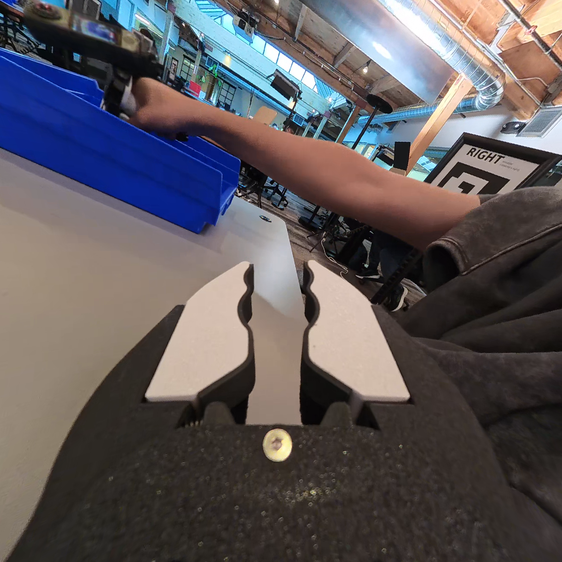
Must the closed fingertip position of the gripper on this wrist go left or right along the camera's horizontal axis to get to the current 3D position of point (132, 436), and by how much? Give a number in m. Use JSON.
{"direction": "left", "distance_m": 0.033}

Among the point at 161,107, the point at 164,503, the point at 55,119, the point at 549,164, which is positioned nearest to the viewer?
the point at 164,503

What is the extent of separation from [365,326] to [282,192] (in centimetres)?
453.8

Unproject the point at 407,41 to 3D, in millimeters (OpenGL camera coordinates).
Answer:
(1710, 3233, -3178)

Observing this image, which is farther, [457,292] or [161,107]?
[161,107]

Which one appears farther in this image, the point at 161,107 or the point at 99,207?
the point at 161,107

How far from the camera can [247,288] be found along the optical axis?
0.102 metres

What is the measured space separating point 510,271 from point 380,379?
32.0 centimetres

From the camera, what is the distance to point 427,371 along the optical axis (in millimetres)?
68

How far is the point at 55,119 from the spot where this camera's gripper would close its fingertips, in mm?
344

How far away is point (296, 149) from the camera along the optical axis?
38.7 centimetres

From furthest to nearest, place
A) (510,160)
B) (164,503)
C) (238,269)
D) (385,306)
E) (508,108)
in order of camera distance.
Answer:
(508,108) > (385,306) > (510,160) > (238,269) > (164,503)

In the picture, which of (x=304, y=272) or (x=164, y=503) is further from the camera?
(x=304, y=272)

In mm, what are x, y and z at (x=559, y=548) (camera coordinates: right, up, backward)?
(158, -151, -134)

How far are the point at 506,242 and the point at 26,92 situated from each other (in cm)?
57.6

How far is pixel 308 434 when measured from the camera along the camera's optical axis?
5.1 centimetres

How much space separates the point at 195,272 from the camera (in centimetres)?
28.5

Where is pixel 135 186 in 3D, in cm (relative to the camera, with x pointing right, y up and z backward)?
(-20.0, 12.9, -32.3)

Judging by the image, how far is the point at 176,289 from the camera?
0.246m

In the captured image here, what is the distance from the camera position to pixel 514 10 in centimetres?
228.4

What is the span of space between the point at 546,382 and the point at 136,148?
18.40 inches

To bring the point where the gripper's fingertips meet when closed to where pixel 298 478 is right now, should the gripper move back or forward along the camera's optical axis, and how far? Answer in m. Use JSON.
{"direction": "back", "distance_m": 0.099}

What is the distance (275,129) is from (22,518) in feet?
1.541

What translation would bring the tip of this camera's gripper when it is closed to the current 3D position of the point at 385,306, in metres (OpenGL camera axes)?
(1.106, -0.282, -2.361)

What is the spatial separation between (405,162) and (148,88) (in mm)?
2349

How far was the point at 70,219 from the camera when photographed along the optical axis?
253 mm

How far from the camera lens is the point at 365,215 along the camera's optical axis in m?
0.406
